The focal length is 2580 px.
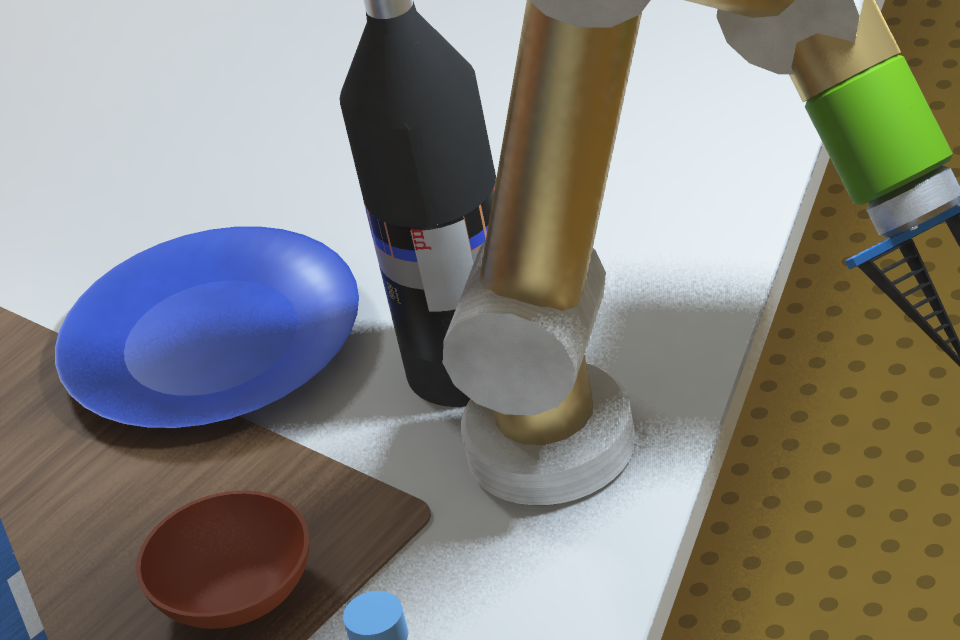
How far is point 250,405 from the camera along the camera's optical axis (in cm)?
175.8

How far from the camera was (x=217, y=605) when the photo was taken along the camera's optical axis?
5.350 ft

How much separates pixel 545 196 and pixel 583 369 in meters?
0.166

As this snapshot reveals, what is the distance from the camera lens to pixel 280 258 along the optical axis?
6.193 feet

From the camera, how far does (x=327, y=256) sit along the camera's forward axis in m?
1.872

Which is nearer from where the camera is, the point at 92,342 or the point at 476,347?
the point at 476,347

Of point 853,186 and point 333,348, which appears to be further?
point 333,348

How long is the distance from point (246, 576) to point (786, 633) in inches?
45.63

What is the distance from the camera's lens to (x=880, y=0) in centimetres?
207.0

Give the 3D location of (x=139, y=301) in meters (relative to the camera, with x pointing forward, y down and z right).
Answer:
(1.882, -0.013, -0.248)

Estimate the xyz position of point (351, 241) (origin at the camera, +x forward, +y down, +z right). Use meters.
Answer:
(1.913, -0.058, -0.095)

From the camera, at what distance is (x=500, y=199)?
1544mm

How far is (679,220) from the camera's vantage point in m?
1.867

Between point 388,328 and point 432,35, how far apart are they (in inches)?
11.35

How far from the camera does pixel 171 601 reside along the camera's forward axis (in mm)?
1630

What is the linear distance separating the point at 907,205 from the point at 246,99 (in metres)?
0.717

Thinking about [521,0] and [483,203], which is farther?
[521,0]
